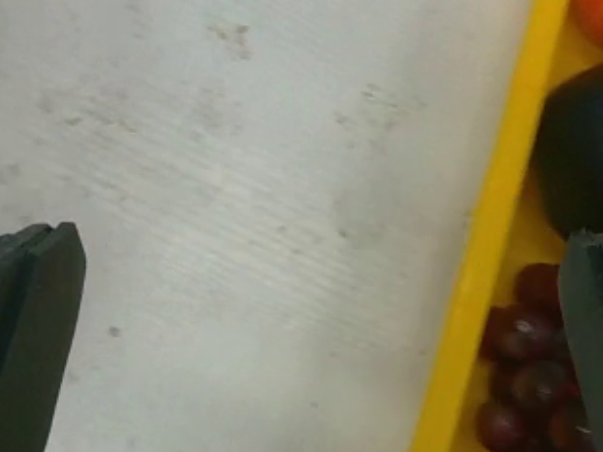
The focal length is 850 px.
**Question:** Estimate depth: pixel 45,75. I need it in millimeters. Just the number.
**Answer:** 349

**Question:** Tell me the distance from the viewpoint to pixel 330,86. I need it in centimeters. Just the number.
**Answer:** 35.1

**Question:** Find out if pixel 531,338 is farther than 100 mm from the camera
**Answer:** yes

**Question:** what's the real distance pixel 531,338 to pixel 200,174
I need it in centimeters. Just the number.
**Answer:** 14.3

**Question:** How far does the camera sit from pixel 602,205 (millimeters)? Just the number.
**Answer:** 286

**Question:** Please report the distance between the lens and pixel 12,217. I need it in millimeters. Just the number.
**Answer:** 341

